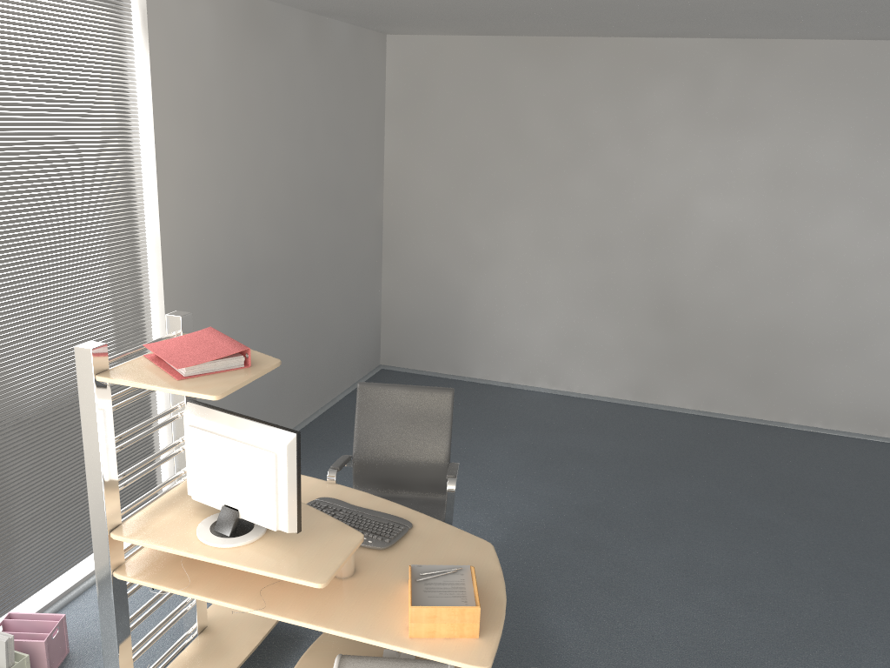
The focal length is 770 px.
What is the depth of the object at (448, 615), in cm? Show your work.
Opposite edges: (408, 608), (480, 608)
True size ≈ 24.4 cm
Size in the image = 480 - 408 = 72 px
Depth = focal length · true size / size in the image = 770 · 24.4 / 72 = 260.9 cm
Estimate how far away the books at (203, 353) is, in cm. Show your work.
Opposite edges: (153, 364), (245, 345)
True size ≈ 33.0 cm
Size in the image = √((245 - 153)² + (364 - 345)²) = 94 px
Depth = focal length · true size / size in the image = 770 · 33.0 / 94 = 270.3 cm
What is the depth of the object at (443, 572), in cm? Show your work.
Opposite edges: (419, 575), (460, 569)
True size ≈ 14.6 cm
Size in the image = √((460 - 419)² + (575 - 569)²) = 41 px
Depth = focal length · true size / size in the image = 770 · 14.6 / 41 = 274.2 cm
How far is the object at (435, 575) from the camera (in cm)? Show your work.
Opposite edges: (415, 579), (461, 567)
True size ≈ 16.3 cm
Size in the image = √((461 - 415)² + (579 - 567)²) = 48 px
Depth = focal length · true size / size in the image = 770 · 16.3 / 48 = 261.5 cm
